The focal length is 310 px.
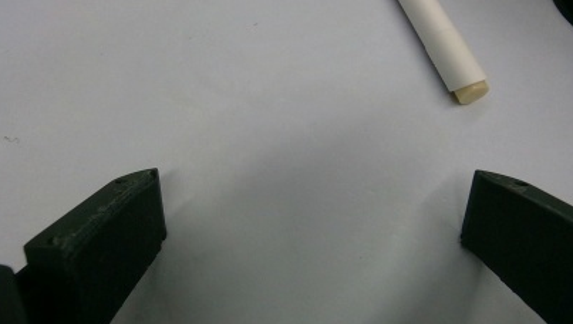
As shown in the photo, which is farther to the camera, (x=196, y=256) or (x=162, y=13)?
(x=162, y=13)

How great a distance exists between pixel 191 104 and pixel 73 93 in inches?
1.93

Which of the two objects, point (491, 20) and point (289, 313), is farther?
point (491, 20)

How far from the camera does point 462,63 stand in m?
0.11

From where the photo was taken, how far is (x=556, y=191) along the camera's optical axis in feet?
0.34

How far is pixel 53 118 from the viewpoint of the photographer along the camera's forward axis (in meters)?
0.12

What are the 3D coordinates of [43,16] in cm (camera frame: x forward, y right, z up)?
(14.2, -11.3, 6.8)

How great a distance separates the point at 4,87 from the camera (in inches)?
4.90

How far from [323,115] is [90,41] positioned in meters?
0.11

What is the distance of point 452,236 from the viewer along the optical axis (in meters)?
0.10

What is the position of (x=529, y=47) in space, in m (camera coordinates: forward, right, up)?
(0.133, 0.106, 0.050)

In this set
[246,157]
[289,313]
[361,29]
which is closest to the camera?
[289,313]

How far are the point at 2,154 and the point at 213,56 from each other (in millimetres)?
87

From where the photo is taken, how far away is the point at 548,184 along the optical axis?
106mm

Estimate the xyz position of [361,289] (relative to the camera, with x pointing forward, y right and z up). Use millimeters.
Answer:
(92, 23, -38)

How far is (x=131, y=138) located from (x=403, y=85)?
10.7cm

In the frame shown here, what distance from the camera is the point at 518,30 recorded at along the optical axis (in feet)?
0.45

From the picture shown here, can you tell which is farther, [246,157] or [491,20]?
[491,20]

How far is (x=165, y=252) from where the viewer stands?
0.10 m

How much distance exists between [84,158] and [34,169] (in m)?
0.02

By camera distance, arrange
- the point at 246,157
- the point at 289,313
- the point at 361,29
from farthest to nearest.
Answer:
1. the point at 361,29
2. the point at 246,157
3. the point at 289,313

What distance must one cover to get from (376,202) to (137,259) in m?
0.07

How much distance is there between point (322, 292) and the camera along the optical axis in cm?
9.2
